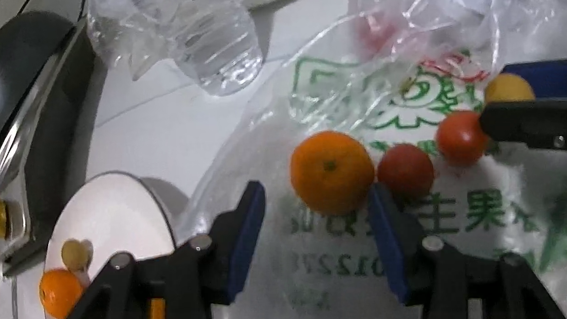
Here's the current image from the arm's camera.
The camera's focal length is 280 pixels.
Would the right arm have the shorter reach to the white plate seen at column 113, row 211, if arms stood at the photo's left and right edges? no
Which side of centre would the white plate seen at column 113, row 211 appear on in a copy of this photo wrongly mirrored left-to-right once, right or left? right
